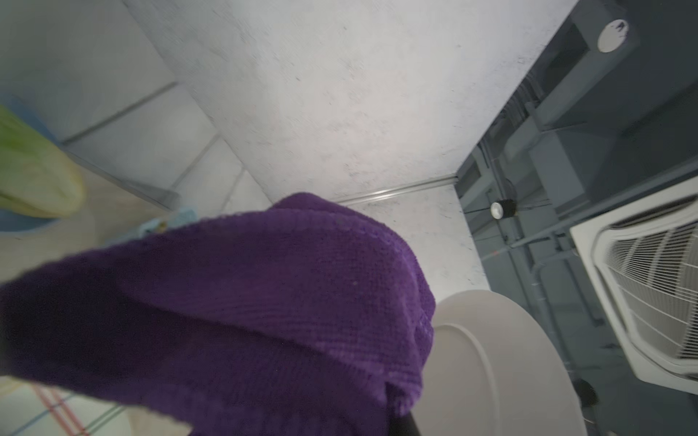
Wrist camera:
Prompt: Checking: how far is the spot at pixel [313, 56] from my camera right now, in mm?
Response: 402

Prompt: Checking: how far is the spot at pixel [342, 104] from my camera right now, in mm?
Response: 506

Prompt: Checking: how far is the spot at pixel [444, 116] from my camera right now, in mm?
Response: 594

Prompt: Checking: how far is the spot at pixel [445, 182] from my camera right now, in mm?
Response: 872

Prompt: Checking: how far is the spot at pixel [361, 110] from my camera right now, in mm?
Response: 528

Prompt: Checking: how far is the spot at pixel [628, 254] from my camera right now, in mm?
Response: 1176

